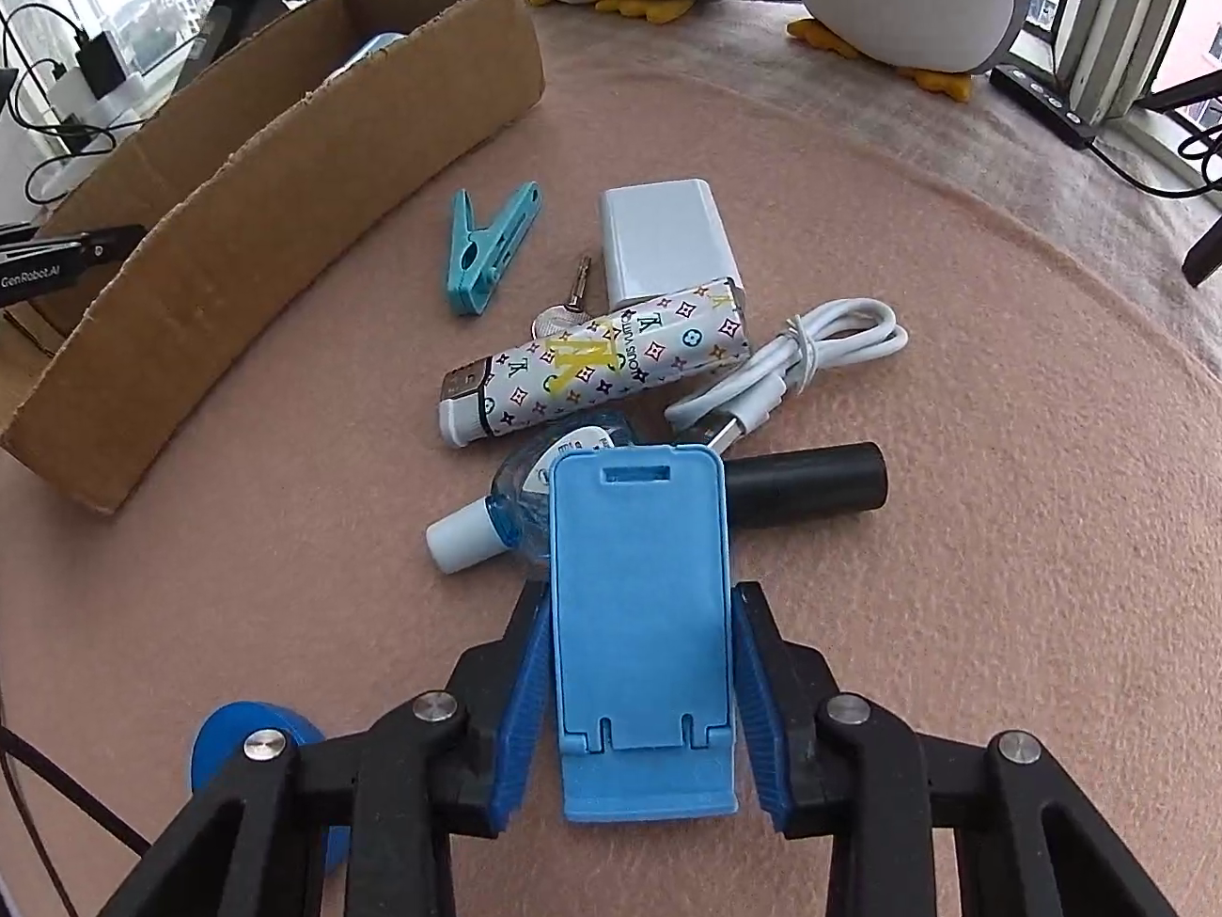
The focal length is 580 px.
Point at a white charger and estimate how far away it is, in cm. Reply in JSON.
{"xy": [662, 243], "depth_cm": 15.0}
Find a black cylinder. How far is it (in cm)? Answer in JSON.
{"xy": [807, 492], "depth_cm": 12.6}
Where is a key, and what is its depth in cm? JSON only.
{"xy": [577, 290], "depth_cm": 17.0}
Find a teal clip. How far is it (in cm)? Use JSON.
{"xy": [488, 247], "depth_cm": 16.9}
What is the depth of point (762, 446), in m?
0.146
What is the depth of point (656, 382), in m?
0.134
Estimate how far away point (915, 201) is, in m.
0.185
